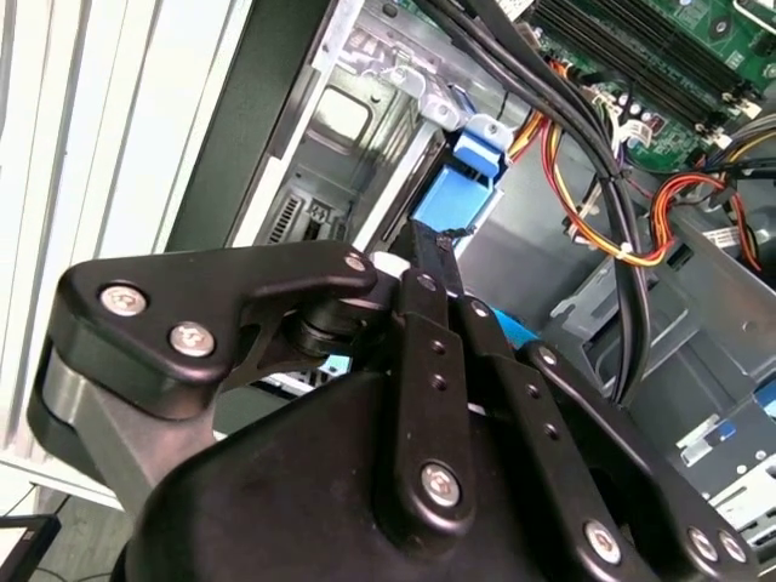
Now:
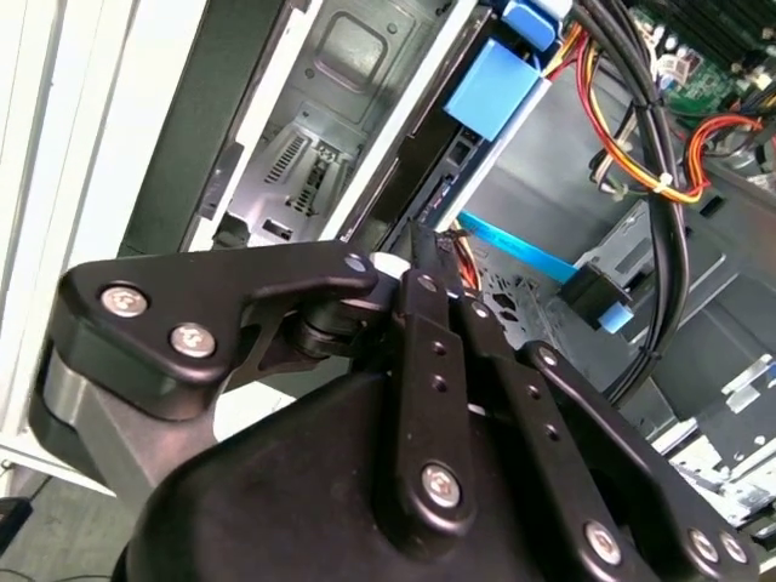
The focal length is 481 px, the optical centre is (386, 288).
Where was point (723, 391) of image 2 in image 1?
[678, 444]
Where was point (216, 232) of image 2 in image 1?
hidden
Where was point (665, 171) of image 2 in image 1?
[627, 238]
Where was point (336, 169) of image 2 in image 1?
[328, 228]
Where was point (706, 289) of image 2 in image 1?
[669, 341]
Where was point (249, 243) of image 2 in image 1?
hidden
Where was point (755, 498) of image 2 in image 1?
hidden
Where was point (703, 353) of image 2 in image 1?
[674, 394]
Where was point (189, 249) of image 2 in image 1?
hidden
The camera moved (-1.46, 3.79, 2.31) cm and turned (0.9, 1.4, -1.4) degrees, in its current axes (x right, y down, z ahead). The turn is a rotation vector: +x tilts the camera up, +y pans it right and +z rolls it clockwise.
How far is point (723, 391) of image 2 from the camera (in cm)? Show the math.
Same point in image 1: (678, 444)
Lens distortion: small
With the camera's turn undone = (678, 444) rotated by (-0.9, -1.4, 1.4) degrees = (660, 457)
Parallax in y = 457 − 391 = 66 px
Pixels from centre = 457 − 288 = 169 px
Depth = (focal length × move down − pixels from centre × move ahead) / parallax = (481 × 3.79 − 169 × 2.31) / 66 = (1822.99 − 390.39) / 66 = 1432.6 / 66 = 21.7 cm
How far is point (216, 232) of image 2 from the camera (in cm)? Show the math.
Same point in image 1: hidden, so can't triangulate
Estimated depth ≈ 17.3 cm
